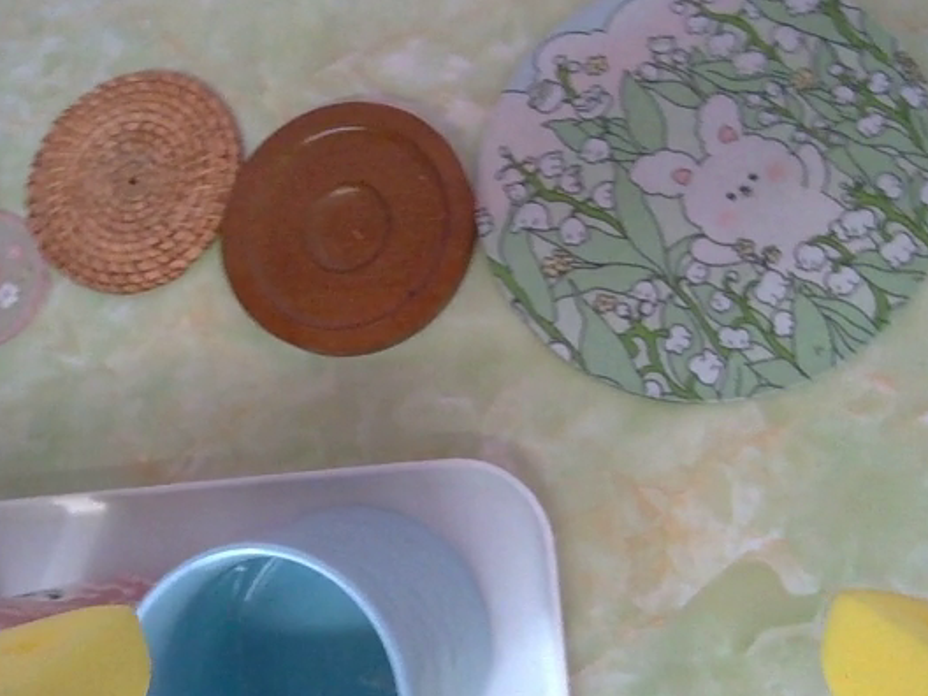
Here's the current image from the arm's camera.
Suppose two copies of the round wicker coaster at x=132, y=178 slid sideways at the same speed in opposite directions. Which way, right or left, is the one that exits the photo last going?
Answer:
right
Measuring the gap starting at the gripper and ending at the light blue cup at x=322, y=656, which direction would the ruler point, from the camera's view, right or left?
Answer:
left
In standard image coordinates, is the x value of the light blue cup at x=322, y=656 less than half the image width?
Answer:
yes
